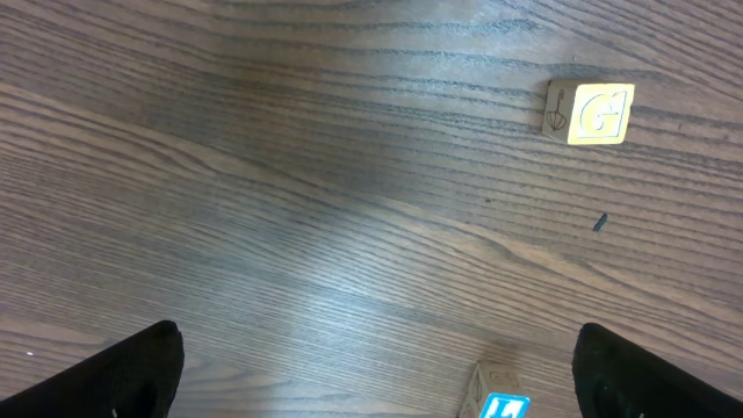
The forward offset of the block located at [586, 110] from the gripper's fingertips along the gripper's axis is 0.120 metres.
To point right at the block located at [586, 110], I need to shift 0.108 metres to the right and 0.034 metres up.
